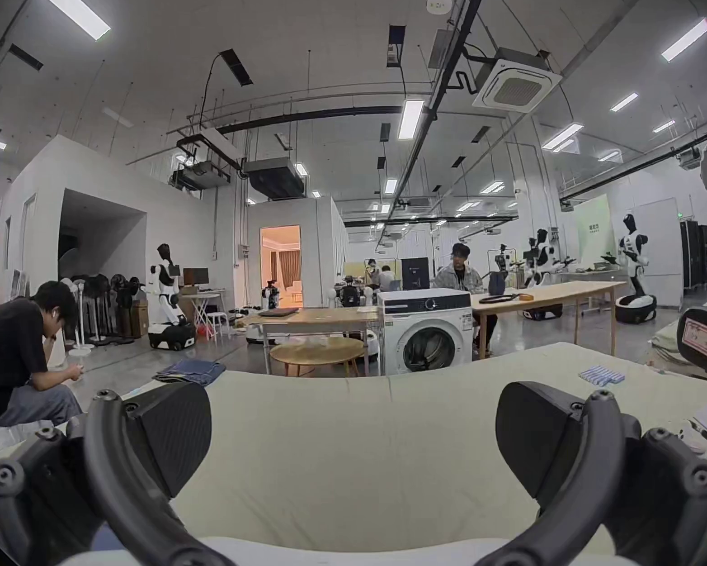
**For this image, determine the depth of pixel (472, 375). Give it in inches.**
Approximately 37.7 inches.

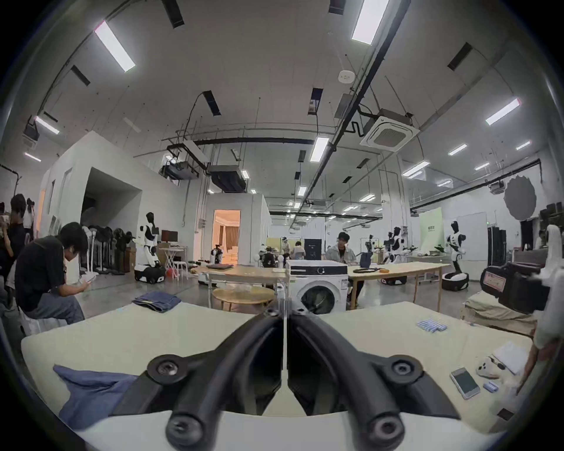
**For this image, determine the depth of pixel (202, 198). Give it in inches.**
Approximately 241.6 inches.

